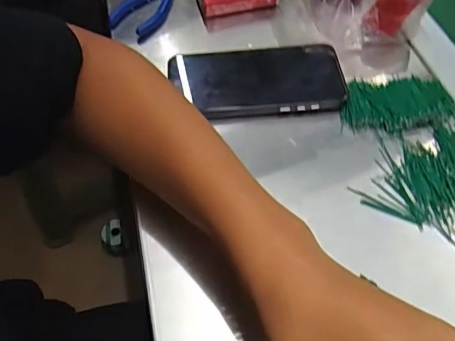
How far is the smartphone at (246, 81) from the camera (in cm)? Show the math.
Opposite edges: (173, 84), (342, 71)
True size across the line of sight: about 16.1 cm
Size in pixels = sqrt((342 - 173)^2 + (84 - 71)^2) = 169 px
Focal length: about 460 px
Depth = focal length * true size / size in pixels = 460 * 16.1 / 169 = 43.8 cm
